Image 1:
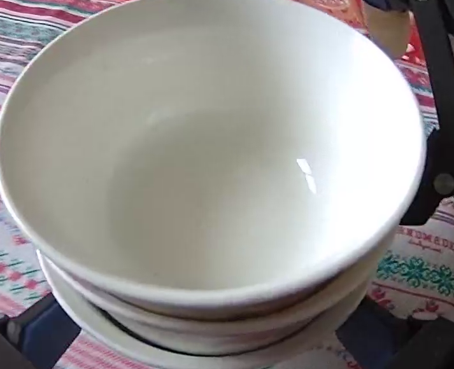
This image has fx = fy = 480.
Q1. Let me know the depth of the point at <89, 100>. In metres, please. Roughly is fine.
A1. 0.14

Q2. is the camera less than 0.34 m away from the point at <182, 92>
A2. yes

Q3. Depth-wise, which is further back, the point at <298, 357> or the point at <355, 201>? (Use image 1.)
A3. point at <298, 357>

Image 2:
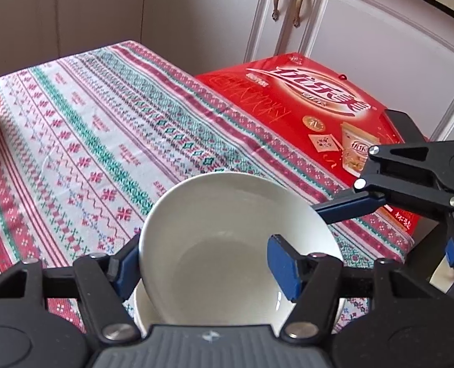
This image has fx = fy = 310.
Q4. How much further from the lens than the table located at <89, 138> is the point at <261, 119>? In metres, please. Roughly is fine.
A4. 0.12

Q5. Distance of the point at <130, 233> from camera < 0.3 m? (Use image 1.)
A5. yes

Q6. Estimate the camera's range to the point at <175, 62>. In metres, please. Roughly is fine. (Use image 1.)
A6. 0.16

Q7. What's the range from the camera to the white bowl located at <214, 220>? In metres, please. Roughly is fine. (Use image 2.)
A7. 0.19

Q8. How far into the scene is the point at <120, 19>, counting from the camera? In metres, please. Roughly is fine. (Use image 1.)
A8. 0.14

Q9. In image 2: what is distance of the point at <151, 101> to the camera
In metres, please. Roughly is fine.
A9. 0.43

